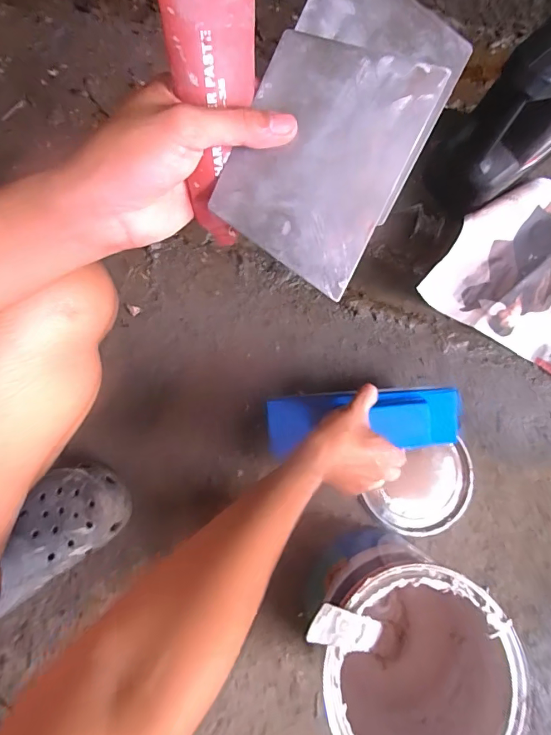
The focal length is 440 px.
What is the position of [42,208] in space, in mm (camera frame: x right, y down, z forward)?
(-124, -87, 234)

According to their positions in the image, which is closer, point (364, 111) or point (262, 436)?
point (364, 111)

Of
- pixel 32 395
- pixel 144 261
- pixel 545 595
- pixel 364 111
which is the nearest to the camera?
pixel 364 111

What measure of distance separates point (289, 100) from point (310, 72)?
0.02 m

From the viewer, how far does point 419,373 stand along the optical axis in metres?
0.62

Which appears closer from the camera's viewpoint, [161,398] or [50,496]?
[50,496]

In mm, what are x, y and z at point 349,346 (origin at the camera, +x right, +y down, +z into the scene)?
(107, -34, 627)

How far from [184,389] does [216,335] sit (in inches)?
3.36

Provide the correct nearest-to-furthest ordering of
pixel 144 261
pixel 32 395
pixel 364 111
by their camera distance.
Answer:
1. pixel 364 111
2. pixel 32 395
3. pixel 144 261

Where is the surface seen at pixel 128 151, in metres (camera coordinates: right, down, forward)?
(-0.075, -0.112, 0.218)

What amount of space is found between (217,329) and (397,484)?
32.2 cm

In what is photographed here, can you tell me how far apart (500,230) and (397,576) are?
0.49m

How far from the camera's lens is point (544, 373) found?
0.60 m

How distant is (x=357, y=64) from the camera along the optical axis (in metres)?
0.23

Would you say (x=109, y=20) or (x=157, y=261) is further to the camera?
(x=109, y=20)

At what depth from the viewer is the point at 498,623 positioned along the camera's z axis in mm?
384

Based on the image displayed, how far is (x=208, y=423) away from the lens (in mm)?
618

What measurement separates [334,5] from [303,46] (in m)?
0.03

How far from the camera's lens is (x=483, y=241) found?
0.60 metres

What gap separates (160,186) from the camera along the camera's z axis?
232 mm

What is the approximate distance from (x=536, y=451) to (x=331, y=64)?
55.9cm

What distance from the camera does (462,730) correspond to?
41.8 centimetres

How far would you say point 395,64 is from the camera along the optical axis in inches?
9.02
